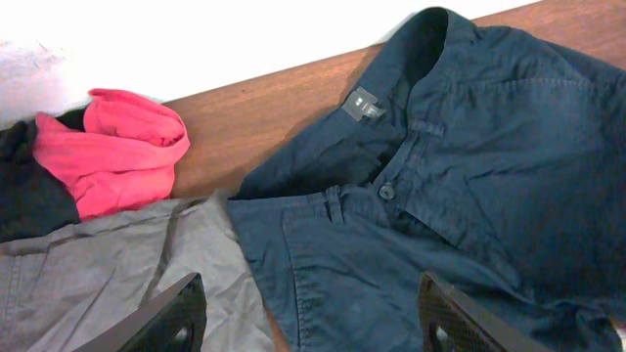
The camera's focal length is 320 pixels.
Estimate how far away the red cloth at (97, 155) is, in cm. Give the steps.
True size ≈ 16.8 cm
Endpoints: (52, 173), (182, 123)
Apparent size = √((182 - 52)² + (173 - 123)²) = 139 px
Distance from the camera = focal length · true size / apparent size = 320 · 16.8 / 139 = 38.7 cm
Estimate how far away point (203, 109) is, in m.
0.431
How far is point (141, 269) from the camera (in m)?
0.346
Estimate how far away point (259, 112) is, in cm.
42.1
